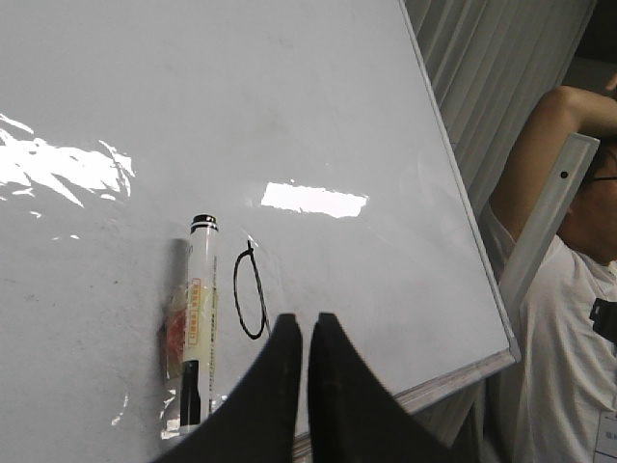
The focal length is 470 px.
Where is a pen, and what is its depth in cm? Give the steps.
Position in the image: (198, 308)
Opposite edges: (185, 322), (215, 324)
Size in pixels = sqrt((215 - 185)**2 + (324 - 322)**2) = 30 px
Real size ~ 1.5 cm
Distance from the camera = focal length * real size / size in pixels = 470 * 1.5 / 30 = 23.5 cm
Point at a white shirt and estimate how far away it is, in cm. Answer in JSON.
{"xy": [568, 289], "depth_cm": 80.9}
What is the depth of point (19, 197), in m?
0.209
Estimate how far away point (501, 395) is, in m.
0.885
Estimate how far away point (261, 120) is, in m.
0.367
